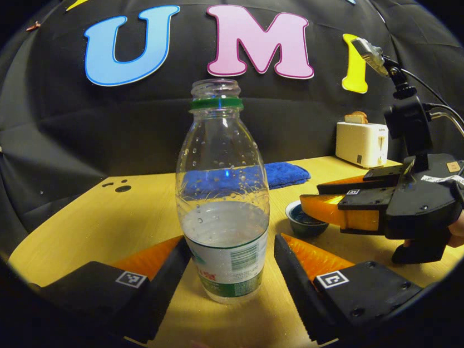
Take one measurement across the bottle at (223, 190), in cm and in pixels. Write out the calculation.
Actual size ≈ 5.7 cm
Opposite edges: (175, 194), (268, 188)
Apparent size = √((268 - 175)² + (194 - 188)²) = 93 px
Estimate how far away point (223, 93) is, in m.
0.095
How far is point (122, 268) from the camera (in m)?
0.079
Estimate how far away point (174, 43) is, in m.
0.406
